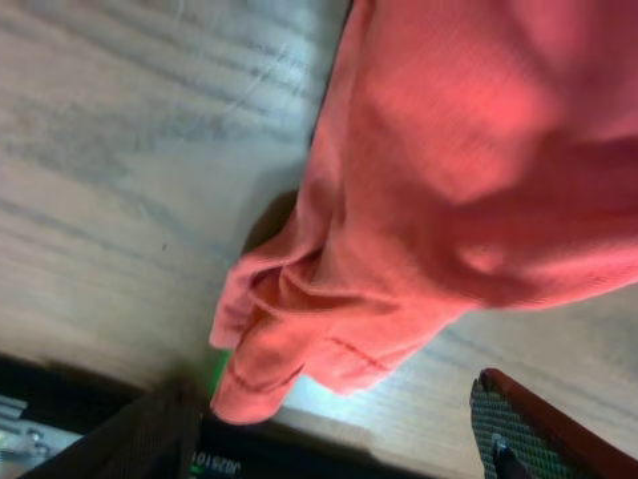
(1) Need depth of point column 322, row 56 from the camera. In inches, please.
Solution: 4.3
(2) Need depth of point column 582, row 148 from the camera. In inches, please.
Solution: 4.0
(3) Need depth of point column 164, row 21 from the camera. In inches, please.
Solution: 4.4
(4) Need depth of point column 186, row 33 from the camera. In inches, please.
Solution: 4.4
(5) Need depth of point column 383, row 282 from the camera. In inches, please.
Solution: 4.6
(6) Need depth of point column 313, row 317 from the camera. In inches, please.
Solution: 5.3
